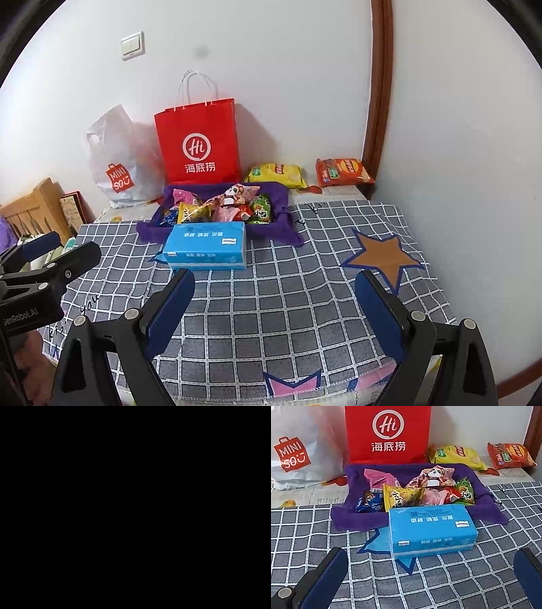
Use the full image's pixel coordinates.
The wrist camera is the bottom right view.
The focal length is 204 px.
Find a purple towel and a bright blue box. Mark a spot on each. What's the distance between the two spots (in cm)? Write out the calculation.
Purple towel: at (355, 516), depth ≈ 38.7 cm
Bright blue box: at (432, 532), depth ≈ 34.8 cm
Difference in the image plane ≈ 15.5 cm
Depth difference = 38.7 − 34.8 = 3.9 cm
Total distance = √(difference in the image plane² + depth difference²) = √(15.5² + 3.9²) = 16.0 cm
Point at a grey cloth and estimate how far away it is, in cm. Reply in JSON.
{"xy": [434, 599], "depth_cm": 29.3}
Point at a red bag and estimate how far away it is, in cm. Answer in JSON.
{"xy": [387, 420], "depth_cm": 50.9}
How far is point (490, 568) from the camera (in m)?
0.36
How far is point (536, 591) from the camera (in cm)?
7.9
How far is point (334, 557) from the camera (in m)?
0.09
